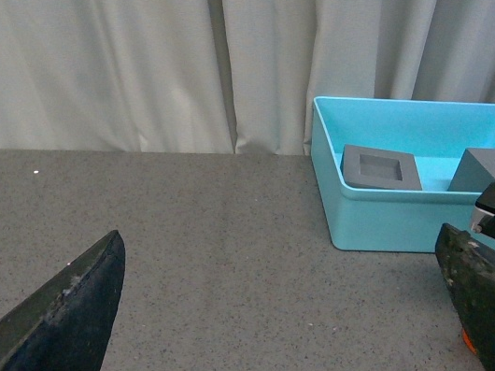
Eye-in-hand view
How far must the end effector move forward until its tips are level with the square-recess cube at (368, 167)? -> 345 mm ahead.
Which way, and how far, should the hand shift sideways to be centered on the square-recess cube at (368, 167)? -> 158 mm right to line up with the square-recess cube at (368, 167).
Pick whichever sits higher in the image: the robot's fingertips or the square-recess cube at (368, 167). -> In the image, the square-recess cube at (368, 167) appears higher than the robot's fingertips.
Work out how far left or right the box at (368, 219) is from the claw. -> 135 mm right or so.
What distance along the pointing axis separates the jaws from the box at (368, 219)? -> 258 mm or so.
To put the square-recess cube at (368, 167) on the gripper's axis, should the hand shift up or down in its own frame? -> To aim directly at the square-recess cube at (368, 167), the end effector must shift, in its own frame, down.
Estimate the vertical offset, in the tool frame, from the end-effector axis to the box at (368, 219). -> In the gripper's own frame, the vertical correction needed to align with the box at (368, 219) is 191 mm down.
